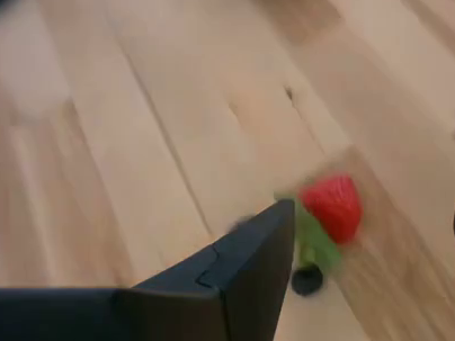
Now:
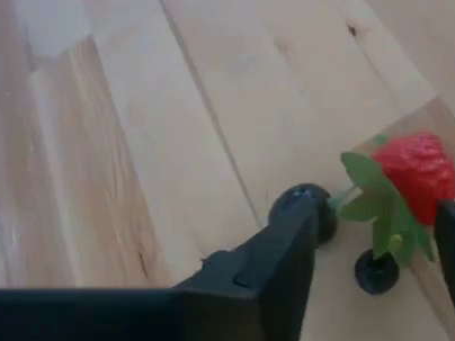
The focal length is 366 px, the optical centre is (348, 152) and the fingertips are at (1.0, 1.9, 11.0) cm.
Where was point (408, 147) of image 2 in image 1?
[324, 186]
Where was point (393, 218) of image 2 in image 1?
[314, 238]
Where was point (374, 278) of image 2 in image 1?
[304, 284]
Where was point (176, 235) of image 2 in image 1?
[146, 259]
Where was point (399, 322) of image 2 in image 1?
[325, 317]
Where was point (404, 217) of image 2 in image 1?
[323, 237]
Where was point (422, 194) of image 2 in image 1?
[335, 220]
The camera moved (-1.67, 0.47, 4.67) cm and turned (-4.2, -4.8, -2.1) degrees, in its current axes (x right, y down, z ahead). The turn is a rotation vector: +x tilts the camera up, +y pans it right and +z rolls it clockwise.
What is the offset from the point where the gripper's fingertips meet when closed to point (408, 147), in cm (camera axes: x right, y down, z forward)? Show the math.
Match in image 1: (324, 186)
Lens distortion: small
With the camera's turn undone = (324, 186) rotated by (4.2, 4.8, 2.1) degrees = (354, 159)
Shift in x = 354 - 408 = -54 px
Pixels from centre = 354 - 348 = 6 px
Depth = (focal length · move right - pixels from centre · move ahead) / shift = (366 · (-1.67) - 6 · 4.67) / (-54) = (-611.22 - 28.02) / (-54) = -639.24 / (-54) = 11.8 cm
Right of the camera = (x - centre x) · depth / focal length = (408 - 348) · 11.8 / 366 = 1.9 cm
Down from the camera = (y - centre y) · depth / focal length = (147 - 152) · 11.8 / 366 = -0.2 cm
From the fingertips = (right, down, depth) - fingertips = (1.9, -0.2, 11.8) - (1.0, 1.9, 11.0) = (0.9, -2.1, 0.8) cm
Between the fingers? maybe
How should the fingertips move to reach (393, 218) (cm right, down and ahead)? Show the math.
Match in image 1: (314, 238)
Lens distortion: small
With the camera's turn undone = (314, 238) rotated by (4.2, 4.8, 2.1) degrees = (342, 209)
Shift in x = 342 - 393 = -51 px
Pixels from centre = 342 - 348 = -6 px
Depth = (focal length · move right - pixels from centre · move ahead) / shift = (366 · (-1.67) - (-6) · 4.67) / (-51) = (-611.22 - (-28.02)) / (-51) = -583.2 / (-51) = 11.4 cm
Right of the camera = (x - centre x) · depth / focal length = (393 - 348) · 11.4 / 366 = 1.4 cm
Down from the camera = (y - centre y) · depth / focal length = (218 - 152) · 11.4 / 366 = 2.1 cm
From the fingertips = (right, down, depth) - fingertips = (1.4, 2.1, 11.4) - (1.0, 1.9, 11.0) = (0.4, 0.2, 0.4) cm
Between the fingers? yes
